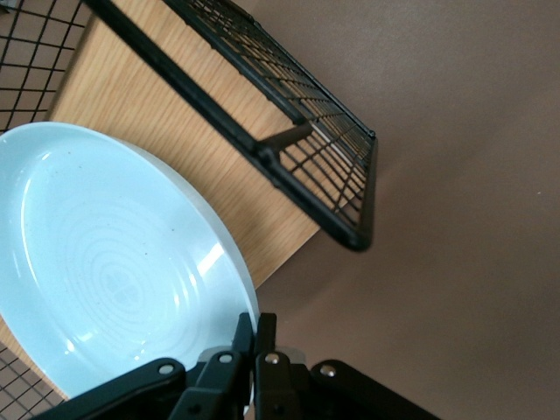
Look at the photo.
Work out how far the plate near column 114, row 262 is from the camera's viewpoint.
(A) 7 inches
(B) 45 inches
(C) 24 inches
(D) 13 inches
(A) 7 inches
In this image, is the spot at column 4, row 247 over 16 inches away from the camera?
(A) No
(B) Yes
(A) No
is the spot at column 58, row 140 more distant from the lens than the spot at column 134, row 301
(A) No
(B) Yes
(A) No
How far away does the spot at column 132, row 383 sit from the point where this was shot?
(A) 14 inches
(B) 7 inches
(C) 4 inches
(C) 4 inches
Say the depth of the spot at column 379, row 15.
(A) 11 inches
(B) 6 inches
(A) 11 inches
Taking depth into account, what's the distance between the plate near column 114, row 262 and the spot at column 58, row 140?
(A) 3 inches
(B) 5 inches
(A) 3 inches
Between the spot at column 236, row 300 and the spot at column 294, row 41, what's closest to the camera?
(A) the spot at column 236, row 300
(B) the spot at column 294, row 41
(A) the spot at column 236, row 300
